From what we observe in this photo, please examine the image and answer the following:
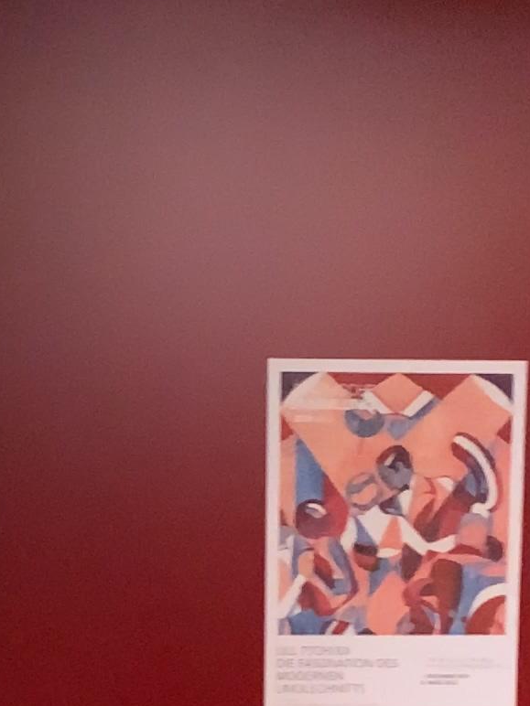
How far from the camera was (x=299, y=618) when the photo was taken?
5.45 ft

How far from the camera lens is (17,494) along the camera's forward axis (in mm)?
1647

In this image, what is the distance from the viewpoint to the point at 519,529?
5.51ft

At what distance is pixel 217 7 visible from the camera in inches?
65.1

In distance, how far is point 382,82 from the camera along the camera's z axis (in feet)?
5.46

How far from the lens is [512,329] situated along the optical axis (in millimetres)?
1677

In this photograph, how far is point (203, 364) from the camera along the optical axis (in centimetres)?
166

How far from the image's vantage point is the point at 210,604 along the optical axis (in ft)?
5.45

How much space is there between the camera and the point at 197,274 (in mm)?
1656
